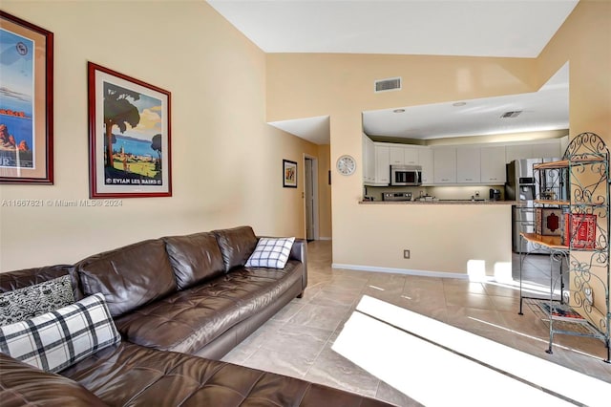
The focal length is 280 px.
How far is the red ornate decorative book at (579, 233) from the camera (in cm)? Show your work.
Edge pixels: (579, 213), (579, 249)
True span ≈ 25.5 cm
Span in the image = 249 − 213 = 36 px
Depth = focal length × true span ÷ span in the image = 280 × 25.5 ÷ 36 = 198.3 cm
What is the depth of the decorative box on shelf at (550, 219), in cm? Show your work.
Edge pixels: (534, 221), (561, 221)
True span ≈ 23.3 cm
Span in the image = 561 − 534 = 27 px
Depth = focal length × true span ÷ span in the image = 280 × 23.3 ÷ 27 = 241.6 cm
